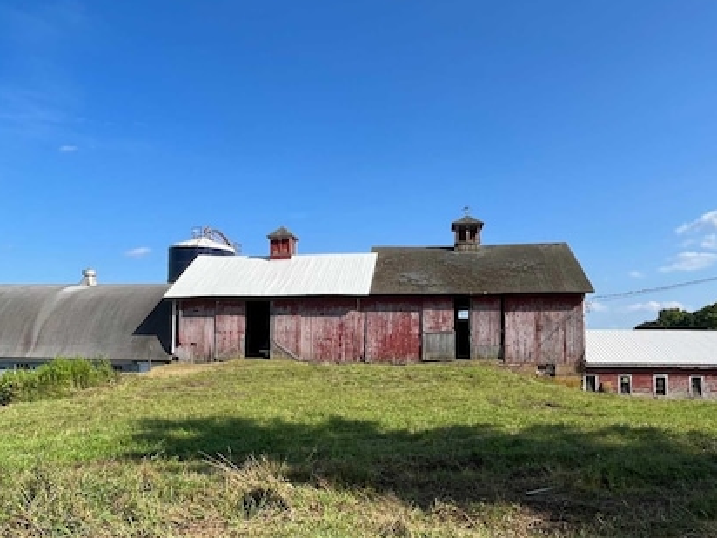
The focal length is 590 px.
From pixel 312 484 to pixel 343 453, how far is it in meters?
1.69

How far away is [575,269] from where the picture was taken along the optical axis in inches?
925

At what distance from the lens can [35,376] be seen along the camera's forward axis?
16.0 m

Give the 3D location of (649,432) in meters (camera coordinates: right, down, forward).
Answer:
(4.80, 2.70, 9.54)

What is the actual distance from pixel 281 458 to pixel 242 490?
184cm

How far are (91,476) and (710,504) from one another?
626 cm

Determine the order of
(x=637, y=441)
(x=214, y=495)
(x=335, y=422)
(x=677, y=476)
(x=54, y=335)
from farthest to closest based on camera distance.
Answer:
(x=54, y=335)
(x=335, y=422)
(x=637, y=441)
(x=677, y=476)
(x=214, y=495)

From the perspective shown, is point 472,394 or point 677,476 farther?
point 472,394

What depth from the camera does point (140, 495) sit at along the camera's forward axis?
5585 mm

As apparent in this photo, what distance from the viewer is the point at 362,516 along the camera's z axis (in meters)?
5.14

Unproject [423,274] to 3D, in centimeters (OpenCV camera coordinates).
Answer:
(270, 26, 2446)

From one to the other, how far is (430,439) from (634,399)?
9.11 meters

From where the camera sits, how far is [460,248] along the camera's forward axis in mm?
26527

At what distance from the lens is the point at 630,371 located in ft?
81.5

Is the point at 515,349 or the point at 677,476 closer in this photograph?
the point at 677,476

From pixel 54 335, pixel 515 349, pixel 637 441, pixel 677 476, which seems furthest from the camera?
pixel 54 335

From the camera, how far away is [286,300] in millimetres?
24291

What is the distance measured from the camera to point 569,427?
1011 cm

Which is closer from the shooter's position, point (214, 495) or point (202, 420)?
point (214, 495)

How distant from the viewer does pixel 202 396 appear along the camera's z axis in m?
14.9

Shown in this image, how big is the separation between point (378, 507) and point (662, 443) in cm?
537

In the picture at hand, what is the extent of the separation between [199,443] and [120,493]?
9.71 ft

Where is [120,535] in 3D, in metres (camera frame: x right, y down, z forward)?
(-1.90, 2.13, 4.56)
